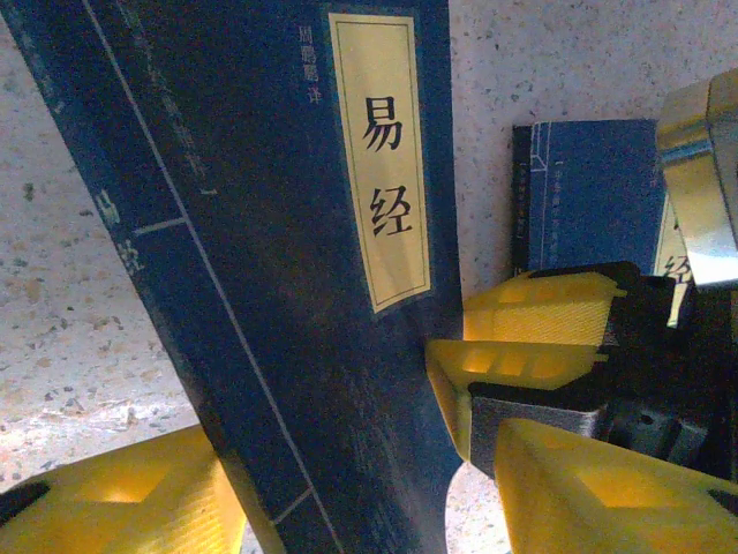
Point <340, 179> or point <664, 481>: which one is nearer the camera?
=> Point <664, 481>
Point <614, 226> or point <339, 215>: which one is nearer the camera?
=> Point <339, 215>
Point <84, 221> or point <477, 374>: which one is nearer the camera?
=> Point <84, 221>
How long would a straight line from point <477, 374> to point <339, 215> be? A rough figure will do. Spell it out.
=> Seven centimetres
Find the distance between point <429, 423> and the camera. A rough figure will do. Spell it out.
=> Seventeen centimetres
